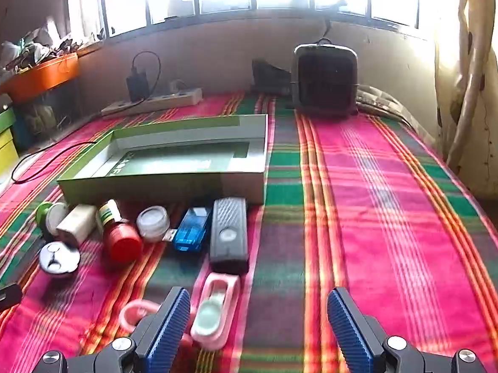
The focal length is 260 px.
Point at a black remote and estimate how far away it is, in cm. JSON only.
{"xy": [228, 251], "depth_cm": 17.2}
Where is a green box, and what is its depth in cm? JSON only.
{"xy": [202, 158], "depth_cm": 31.2}
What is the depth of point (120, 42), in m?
0.510
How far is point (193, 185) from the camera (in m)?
0.231
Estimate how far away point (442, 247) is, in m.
0.188
